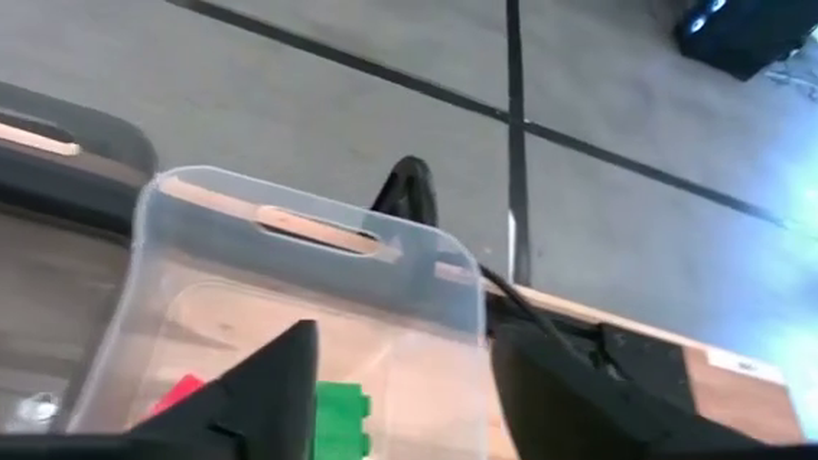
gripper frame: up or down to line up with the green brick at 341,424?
down
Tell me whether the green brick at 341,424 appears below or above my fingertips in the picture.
below
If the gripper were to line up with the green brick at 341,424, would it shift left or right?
left
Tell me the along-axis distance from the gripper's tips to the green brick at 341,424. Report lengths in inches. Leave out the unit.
2.6
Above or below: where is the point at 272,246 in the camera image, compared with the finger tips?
above
